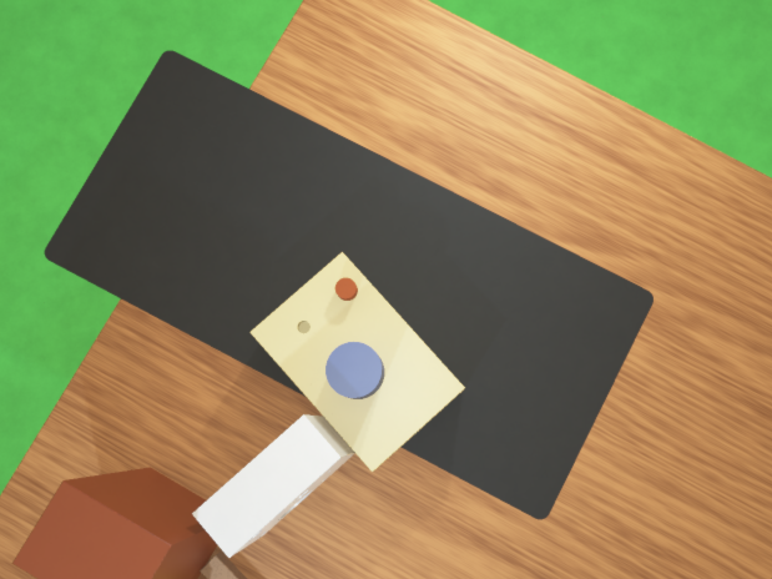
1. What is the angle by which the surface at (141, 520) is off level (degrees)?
Around 88°
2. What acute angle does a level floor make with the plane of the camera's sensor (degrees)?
Around 11°
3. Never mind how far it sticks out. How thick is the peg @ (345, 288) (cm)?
Around 2 cm
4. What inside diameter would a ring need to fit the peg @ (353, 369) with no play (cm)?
Around 5 cm
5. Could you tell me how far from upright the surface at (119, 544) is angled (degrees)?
Around 90°
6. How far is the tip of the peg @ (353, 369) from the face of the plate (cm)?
Around 4 cm
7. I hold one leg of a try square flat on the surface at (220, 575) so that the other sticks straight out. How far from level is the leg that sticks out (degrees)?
Around 90°
